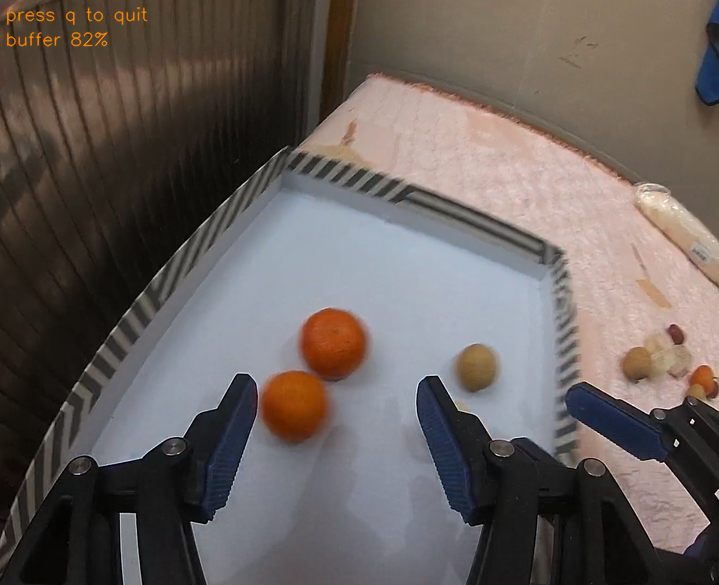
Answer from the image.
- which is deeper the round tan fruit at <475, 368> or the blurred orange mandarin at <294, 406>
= round tan fruit
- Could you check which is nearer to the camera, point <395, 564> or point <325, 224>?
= point <395, 564>
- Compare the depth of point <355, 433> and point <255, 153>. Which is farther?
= point <255, 153>
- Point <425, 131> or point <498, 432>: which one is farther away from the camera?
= point <425, 131>
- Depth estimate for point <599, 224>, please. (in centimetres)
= 33.9
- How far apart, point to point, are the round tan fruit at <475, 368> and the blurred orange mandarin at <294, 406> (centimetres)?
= 9.3
